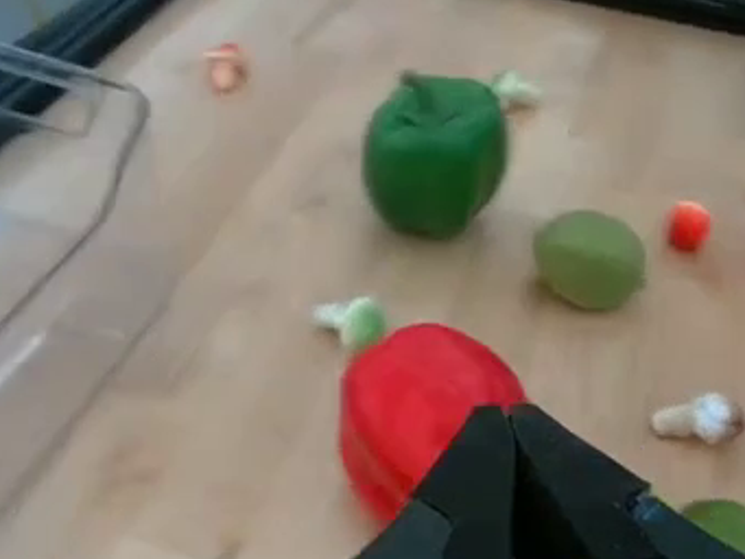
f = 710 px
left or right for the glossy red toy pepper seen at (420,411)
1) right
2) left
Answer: 2
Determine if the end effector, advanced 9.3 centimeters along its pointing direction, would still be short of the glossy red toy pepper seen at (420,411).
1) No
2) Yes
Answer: 2
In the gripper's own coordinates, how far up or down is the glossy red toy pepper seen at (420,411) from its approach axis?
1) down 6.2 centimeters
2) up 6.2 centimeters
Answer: 1
